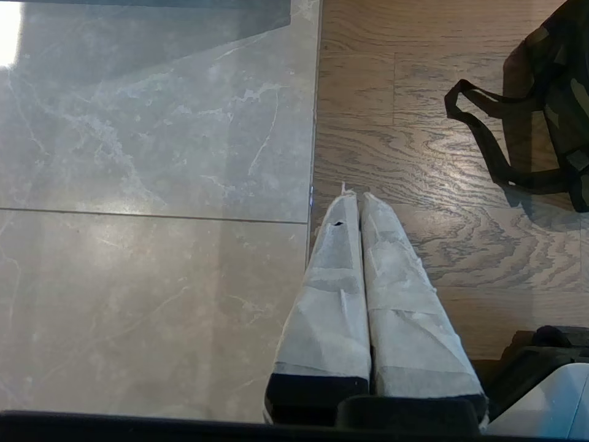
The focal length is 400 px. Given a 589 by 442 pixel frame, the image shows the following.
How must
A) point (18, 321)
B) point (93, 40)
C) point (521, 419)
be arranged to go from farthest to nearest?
point (93, 40), point (18, 321), point (521, 419)

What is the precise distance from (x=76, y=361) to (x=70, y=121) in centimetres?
37.5

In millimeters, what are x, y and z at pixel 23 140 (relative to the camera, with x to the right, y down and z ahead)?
(-429, -128, 655)

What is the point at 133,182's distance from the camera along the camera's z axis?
62.9 cm

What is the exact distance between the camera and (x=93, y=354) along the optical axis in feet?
1.978

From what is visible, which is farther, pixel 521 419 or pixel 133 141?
pixel 133 141

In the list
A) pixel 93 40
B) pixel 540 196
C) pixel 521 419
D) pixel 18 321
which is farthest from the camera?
pixel 93 40

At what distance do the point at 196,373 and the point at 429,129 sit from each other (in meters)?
0.514

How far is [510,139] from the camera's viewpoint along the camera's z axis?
0.587 meters

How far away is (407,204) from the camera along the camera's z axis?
590 millimetres

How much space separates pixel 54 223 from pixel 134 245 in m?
0.135

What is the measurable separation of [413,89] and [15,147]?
0.643 metres

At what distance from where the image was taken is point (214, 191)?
61.6 cm

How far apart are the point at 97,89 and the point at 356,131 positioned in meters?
0.425

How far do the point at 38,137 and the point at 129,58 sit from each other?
7.53 inches

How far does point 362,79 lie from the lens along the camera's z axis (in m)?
0.621

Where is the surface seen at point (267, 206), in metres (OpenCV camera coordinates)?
(-0.037, -0.022, 0.607)

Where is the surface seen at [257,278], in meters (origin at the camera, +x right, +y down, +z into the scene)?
(-0.051, 0.087, 0.592)

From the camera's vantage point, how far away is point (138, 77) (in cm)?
65.3

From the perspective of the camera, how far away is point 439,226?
582mm

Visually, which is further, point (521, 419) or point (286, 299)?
point (286, 299)

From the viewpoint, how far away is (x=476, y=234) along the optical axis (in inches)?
22.65

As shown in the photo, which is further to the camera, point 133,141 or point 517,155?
point 133,141
